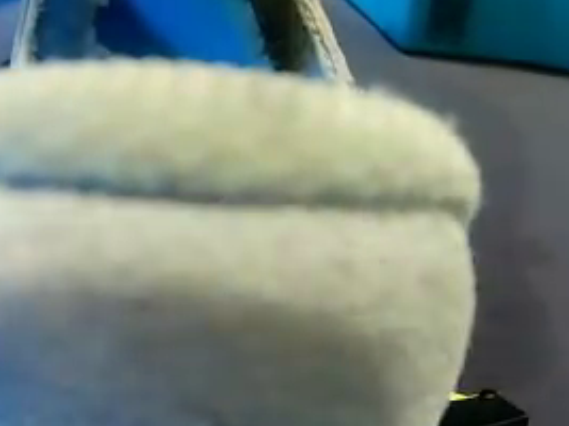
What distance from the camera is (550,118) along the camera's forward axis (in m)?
0.301

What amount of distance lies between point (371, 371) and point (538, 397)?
131mm

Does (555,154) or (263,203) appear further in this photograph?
(555,154)

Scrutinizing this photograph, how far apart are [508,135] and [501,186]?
6.5 cm

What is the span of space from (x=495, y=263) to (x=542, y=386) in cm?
6.1

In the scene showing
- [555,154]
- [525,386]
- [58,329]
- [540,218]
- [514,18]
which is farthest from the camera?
[514,18]

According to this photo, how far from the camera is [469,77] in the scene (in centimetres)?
33.5

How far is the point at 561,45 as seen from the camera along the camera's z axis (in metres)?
0.368

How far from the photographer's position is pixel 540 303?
167mm

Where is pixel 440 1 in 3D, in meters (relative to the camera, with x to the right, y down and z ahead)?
(0.136, -0.172, 0.328)

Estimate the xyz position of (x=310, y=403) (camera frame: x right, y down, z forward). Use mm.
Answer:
(3, 20, 45)

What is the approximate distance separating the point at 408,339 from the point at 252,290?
0.063 feet

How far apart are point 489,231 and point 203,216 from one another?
187 mm

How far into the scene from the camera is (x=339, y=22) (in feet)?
1.353

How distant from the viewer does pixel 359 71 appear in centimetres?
32.1

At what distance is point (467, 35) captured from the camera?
35.1 cm

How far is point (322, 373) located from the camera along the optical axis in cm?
4.6

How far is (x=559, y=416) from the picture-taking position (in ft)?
0.422

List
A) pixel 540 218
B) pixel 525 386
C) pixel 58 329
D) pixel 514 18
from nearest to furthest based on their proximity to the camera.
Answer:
pixel 58 329
pixel 525 386
pixel 540 218
pixel 514 18

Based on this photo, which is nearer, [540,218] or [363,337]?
[363,337]

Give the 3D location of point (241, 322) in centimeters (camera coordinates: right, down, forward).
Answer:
(-0.4, 1.1, 4.3)

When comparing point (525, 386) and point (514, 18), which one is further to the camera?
point (514, 18)
